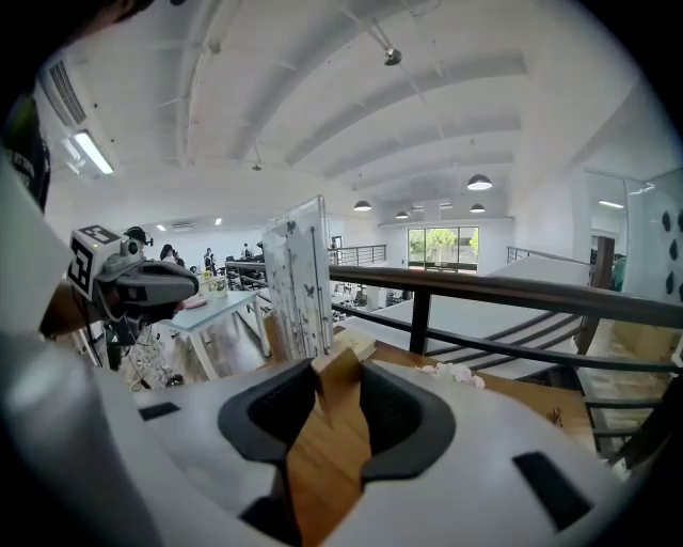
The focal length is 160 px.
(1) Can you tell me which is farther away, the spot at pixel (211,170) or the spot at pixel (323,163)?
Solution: the spot at pixel (323,163)
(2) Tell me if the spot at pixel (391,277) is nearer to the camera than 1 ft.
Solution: nope
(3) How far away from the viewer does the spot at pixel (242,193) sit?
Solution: around 11.9 ft
